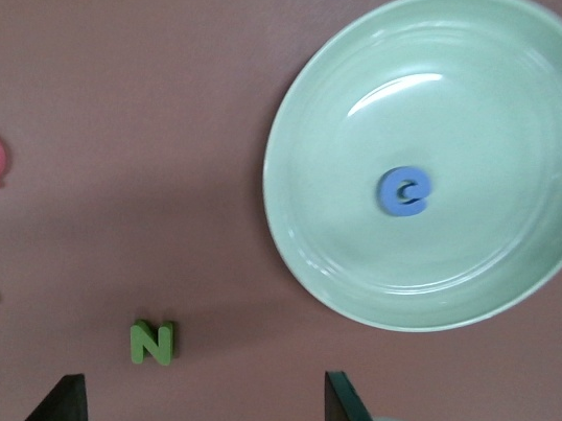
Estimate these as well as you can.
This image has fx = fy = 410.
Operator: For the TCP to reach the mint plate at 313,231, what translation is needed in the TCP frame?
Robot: 65 mm to the right, 48 mm up and 107 mm forward
